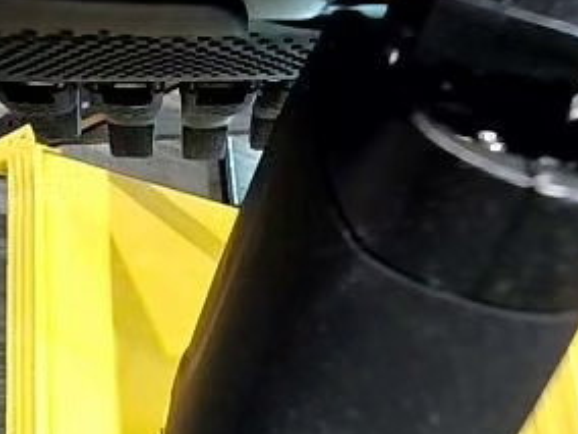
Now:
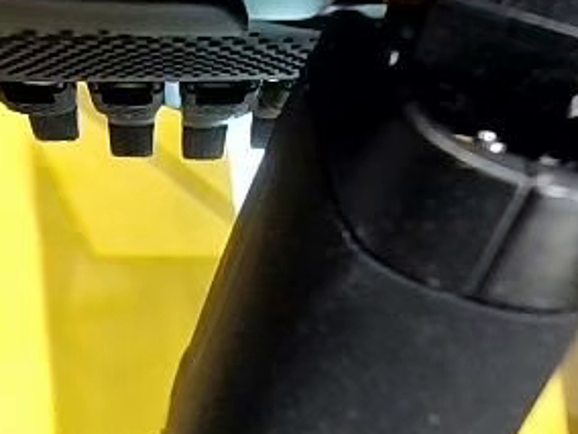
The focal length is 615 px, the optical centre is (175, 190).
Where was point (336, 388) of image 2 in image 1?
on the gripper
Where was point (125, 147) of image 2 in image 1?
on the gripper
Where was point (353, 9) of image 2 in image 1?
on the gripper
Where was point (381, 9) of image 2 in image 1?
on the gripper
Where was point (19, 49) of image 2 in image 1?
on the gripper
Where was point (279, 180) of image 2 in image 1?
on the gripper
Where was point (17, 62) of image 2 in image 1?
on the gripper
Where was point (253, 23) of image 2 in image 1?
on the gripper
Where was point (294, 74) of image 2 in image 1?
on the gripper
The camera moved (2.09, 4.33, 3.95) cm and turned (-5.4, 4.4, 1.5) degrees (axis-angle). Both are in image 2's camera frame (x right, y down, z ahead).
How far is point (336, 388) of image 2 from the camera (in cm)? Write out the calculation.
In image 1: it moves with the camera, so can't triangulate
Depth by eye ≈ 6.3 cm
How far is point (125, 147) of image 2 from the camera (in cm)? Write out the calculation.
In image 1: it moves with the camera, so can't triangulate
Depth by eye ≈ 17.9 cm
